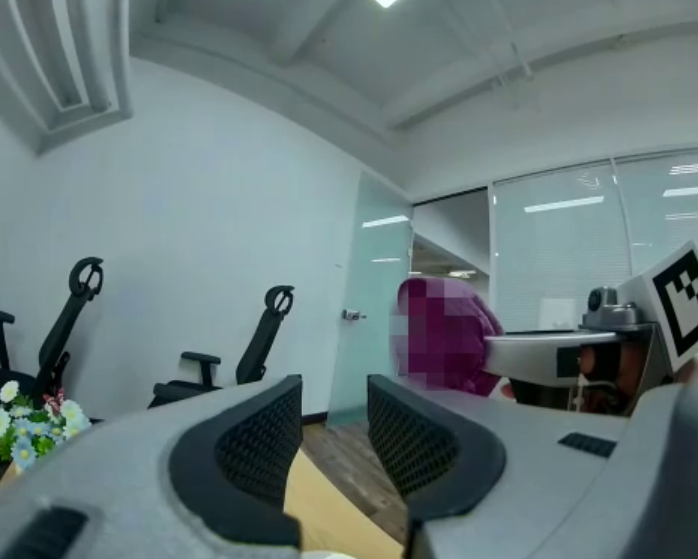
Query: the spot at pixel (335, 62) further from lens than the spot at pixel (188, 391)
Result: Yes.
Query: What distance separates the spot at pixel (338, 182) from the spot at pixel (335, 62)? A rough figure will do. Say it as you would aloud.
Result: One hundred forty-two centimetres.
Query: Taking depth into account, what's the distance between the spot at pixel (221, 242) and the spot at pixel (188, 391)? A rough figure will do. Say it as you would aloud.
Result: Ninety-one centimetres.
Query: Guess how far the spot at pixel (287, 83) is from the lens. A rough figure will do. Say it as you would aloud.
Result: One hundred sixty-five centimetres.
Query: Can you estimate how far the spot at pixel (318, 368) is from the spot at pixel (287, 83)? A rough figure will do. Say it as you would aloud.
Result: Two hundred fifty-nine centimetres.
Query: Estimate how far from the lens the spot at pixel (318, 368) is. A rough figure will do. Say it as you would aloud.
Result: One hundred seventy-eight centimetres.
Query: How far back from the lens is the spot at pixel (338, 182)? A rough figure will do. Say it as you would aloud.
Result: One hundred ninety-two centimetres.
Query: Which is further off, the spot at pixel (329, 90) or the spot at pixel (221, 242)?
Result: The spot at pixel (329, 90).
